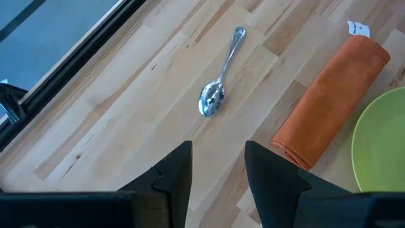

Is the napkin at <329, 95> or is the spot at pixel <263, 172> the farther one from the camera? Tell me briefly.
My answer is the napkin at <329, 95>.
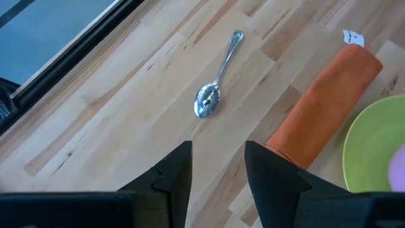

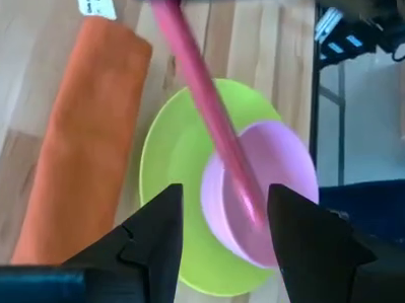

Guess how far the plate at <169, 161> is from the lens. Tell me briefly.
36.2 cm.
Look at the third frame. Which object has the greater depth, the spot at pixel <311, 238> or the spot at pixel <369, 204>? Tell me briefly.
The spot at pixel <369, 204> is further.
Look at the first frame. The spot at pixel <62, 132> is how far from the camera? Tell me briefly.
Around 35.3 cm.
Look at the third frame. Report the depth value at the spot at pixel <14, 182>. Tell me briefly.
Depth: 26.9 cm.
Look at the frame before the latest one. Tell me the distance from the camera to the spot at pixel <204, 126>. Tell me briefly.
Estimated at 35.0 cm.
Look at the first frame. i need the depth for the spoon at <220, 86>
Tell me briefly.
I'd estimate 35.6 cm.
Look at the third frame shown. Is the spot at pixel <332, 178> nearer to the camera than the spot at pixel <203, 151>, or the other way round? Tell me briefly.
The spot at pixel <203, 151> is closer to the camera.
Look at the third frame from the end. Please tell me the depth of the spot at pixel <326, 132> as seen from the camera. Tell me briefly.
That's 31.9 cm.
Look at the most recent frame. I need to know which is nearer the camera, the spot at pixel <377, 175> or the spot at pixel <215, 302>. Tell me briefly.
The spot at pixel <215, 302> is the nearer one.
